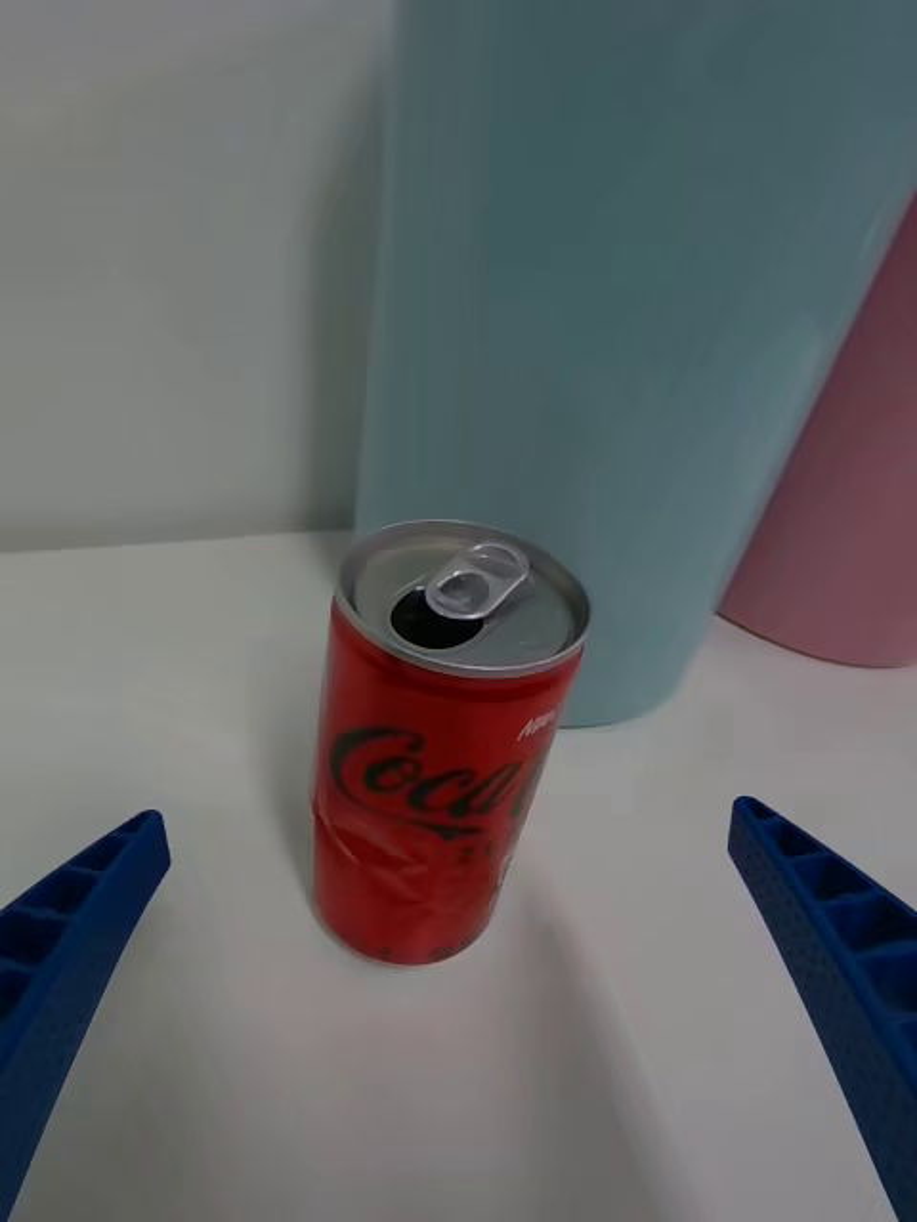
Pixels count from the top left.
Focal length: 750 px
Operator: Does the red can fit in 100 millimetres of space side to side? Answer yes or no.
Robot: yes
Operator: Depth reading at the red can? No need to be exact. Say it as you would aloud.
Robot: one hundred forty-four millimetres
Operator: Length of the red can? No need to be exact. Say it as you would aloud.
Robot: one hundred twelve millimetres
